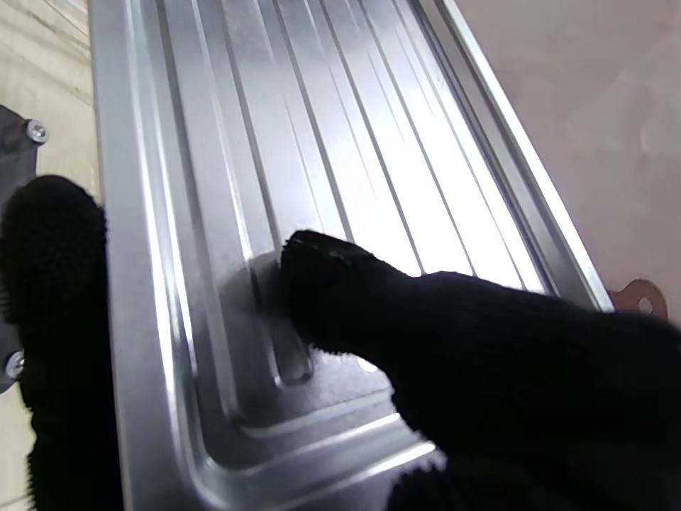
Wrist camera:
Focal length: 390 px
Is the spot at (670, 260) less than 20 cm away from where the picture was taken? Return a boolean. False
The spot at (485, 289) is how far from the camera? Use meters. 0.069 m.
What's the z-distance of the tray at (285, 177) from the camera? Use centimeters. 12.8 cm.
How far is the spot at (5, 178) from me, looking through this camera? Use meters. 0.154 m.
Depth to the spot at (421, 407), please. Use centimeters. 7.0 cm.
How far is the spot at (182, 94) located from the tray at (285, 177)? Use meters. 0.042 m.
